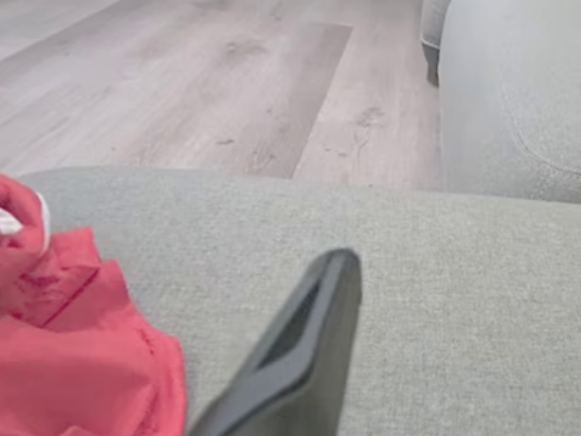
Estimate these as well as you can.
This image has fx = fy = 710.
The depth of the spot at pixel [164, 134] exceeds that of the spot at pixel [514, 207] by 106 cm.
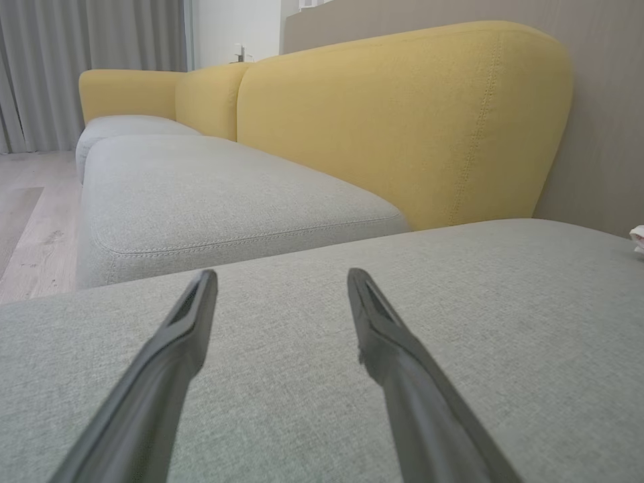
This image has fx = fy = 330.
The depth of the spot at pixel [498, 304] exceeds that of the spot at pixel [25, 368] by 11 cm.
